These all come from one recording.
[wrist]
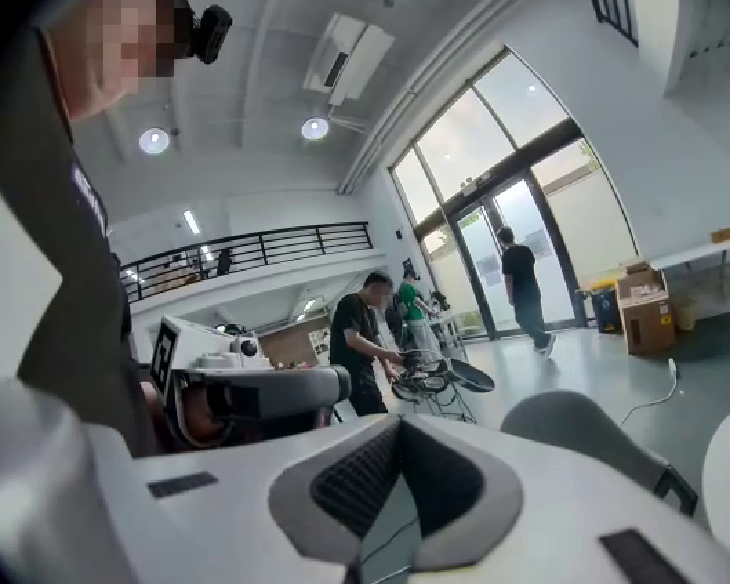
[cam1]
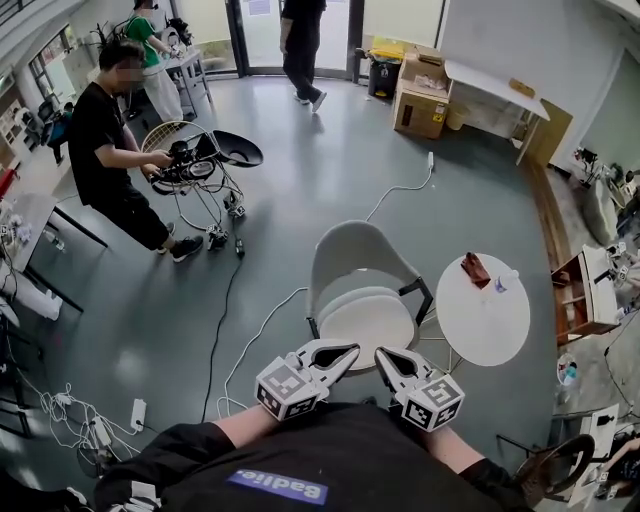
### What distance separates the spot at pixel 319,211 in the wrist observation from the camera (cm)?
504 centimetres

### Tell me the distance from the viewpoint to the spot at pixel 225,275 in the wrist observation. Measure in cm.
362 centimetres

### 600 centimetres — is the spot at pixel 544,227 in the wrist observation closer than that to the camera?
Yes

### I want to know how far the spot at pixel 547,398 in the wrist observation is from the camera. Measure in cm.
38 centimetres

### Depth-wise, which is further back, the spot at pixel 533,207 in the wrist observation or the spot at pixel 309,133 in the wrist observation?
The spot at pixel 309,133 in the wrist observation

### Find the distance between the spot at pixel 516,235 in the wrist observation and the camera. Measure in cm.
264 centimetres

